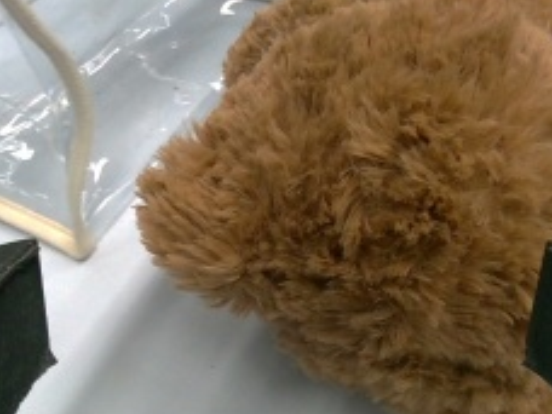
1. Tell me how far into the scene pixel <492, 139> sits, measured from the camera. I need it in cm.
That's 11.5 cm.
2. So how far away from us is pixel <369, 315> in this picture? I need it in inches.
Maybe 4.8 in.
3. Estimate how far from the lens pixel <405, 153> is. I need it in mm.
It's roughly 117 mm from the lens.
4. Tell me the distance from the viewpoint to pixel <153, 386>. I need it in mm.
It's 205 mm away.
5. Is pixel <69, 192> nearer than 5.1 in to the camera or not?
No
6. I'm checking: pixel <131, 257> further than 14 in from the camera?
No
